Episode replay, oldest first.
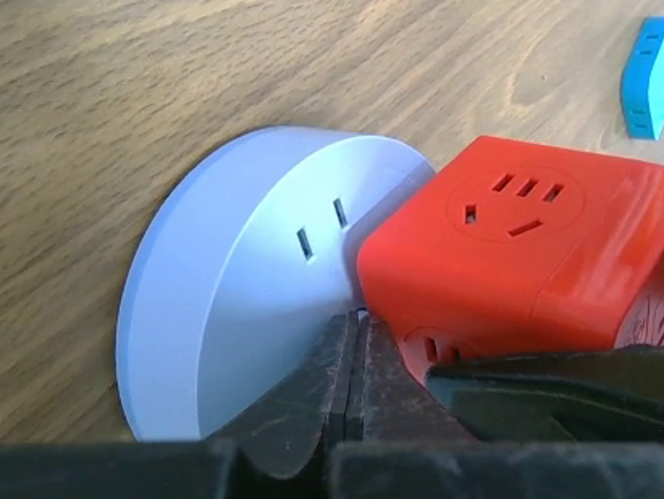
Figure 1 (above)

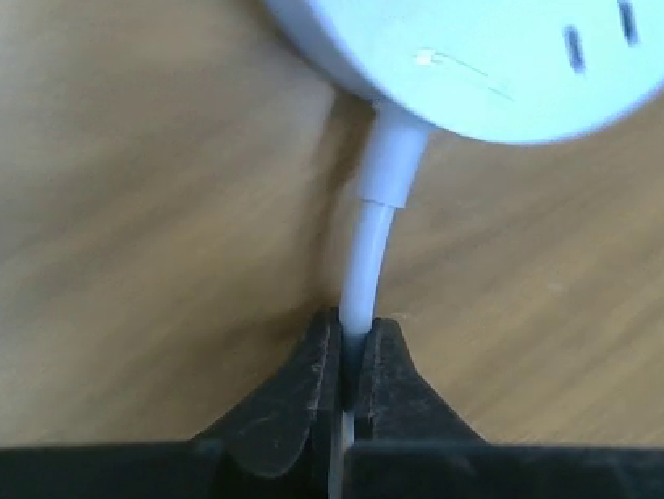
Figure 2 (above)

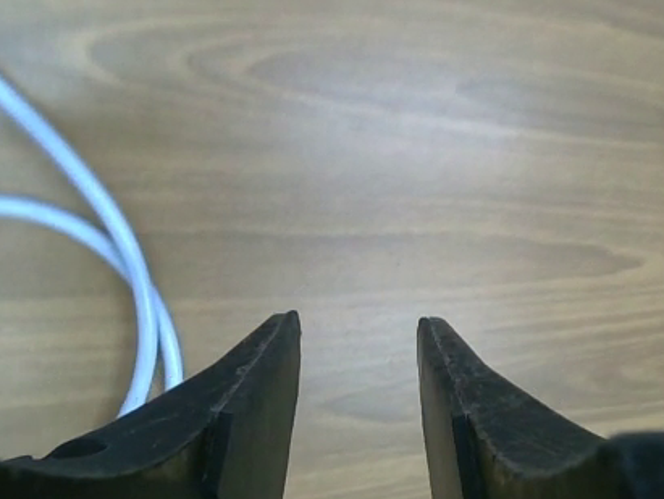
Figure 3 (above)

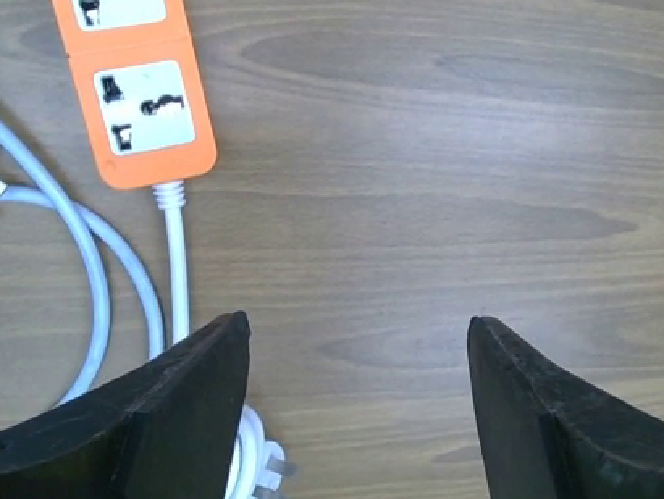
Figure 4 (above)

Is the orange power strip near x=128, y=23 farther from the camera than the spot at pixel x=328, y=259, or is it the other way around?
the spot at pixel x=328, y=259
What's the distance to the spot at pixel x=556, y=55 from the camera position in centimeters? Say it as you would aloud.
thirty-three centimetres
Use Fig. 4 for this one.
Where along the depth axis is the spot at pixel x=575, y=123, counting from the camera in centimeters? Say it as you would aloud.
thirty-three centimetres
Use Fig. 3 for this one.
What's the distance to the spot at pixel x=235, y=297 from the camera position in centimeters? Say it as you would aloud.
twenty-six centimetres
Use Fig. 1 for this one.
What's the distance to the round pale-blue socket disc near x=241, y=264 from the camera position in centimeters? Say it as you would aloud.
thirteen centimetres
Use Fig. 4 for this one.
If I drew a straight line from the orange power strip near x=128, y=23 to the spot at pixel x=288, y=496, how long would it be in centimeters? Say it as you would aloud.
twenty-four centimetres
